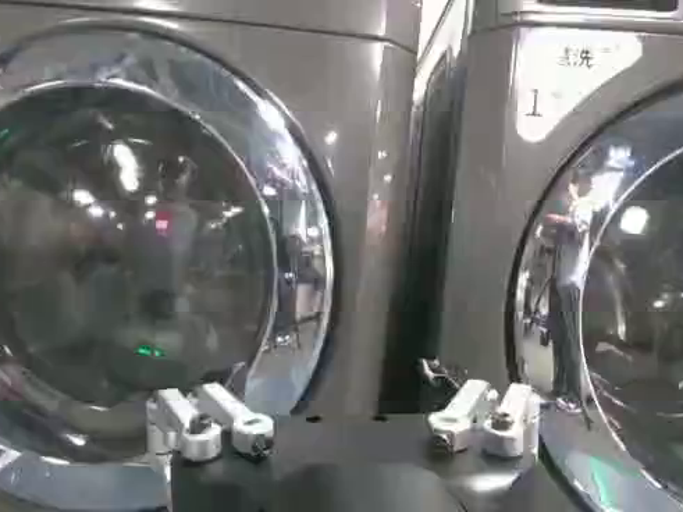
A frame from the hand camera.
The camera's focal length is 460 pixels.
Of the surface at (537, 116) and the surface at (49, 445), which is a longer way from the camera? The surface at (537, 116).
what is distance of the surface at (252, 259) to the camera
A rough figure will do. 532 mm.
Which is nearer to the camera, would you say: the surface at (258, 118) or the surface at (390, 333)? The surface at (258, 118).
